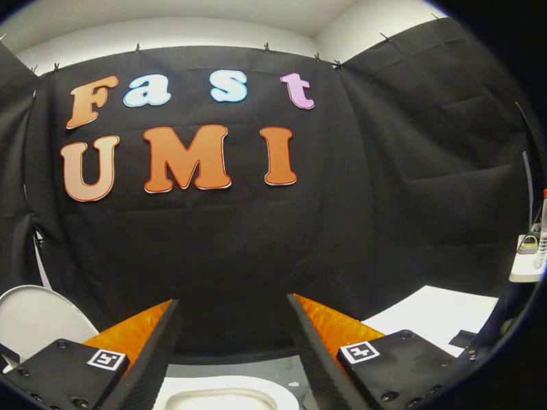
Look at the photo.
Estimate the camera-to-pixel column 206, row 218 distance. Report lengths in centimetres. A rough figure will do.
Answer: About 101 cm from the camera.
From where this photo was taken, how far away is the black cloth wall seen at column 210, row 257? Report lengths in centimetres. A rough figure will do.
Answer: About 102 cm.
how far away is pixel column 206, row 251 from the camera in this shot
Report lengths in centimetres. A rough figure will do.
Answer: Its depth is about 101 cm.
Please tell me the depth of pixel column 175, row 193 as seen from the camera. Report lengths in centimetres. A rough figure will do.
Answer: It's roughly 96 cm from the lens.
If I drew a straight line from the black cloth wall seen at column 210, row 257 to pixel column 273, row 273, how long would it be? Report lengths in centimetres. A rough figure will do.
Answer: approx 34 cm
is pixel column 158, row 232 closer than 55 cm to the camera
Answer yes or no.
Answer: no
